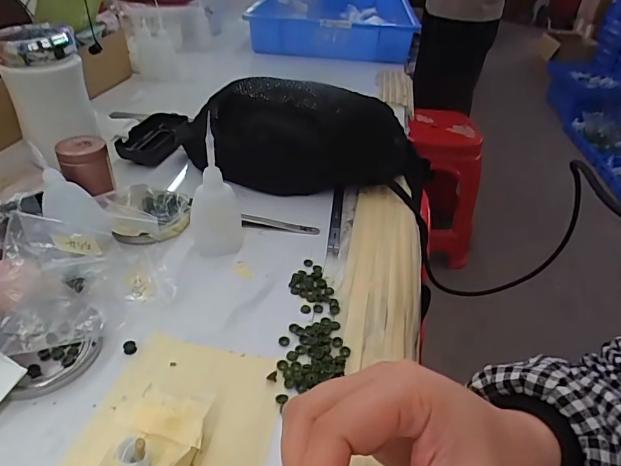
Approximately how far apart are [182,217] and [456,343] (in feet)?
4.468

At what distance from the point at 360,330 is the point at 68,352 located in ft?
0.681

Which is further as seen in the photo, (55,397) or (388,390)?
(55,397)

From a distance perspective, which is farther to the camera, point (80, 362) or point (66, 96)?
point (66, 96)

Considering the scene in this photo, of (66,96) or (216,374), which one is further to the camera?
(66,96)

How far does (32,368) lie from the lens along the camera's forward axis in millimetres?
288

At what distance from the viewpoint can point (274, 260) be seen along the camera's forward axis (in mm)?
397

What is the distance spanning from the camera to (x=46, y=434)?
0.258m

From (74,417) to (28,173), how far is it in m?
0.326

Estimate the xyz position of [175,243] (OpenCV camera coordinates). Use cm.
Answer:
(-12.0, 1.0, 38.6)

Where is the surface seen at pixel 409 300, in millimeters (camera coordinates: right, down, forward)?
(84, 57, 366)

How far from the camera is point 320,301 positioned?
0.356 m

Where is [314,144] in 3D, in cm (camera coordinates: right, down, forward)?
(0.4, -9.4, 46.6)

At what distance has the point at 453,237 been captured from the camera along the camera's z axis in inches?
61.80

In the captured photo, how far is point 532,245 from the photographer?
1.816 meters

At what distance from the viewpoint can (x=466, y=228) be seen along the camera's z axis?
5.187ft

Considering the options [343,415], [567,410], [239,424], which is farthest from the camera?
[239,424]

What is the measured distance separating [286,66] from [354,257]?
79.2 cm

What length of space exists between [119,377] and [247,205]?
21.8 centimetres

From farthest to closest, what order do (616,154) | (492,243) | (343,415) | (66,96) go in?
(616,154), (492,243), (66,96), (343,415)

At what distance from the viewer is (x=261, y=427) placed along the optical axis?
0.270m

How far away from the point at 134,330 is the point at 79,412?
6.5 cm

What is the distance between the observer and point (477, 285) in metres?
1.733
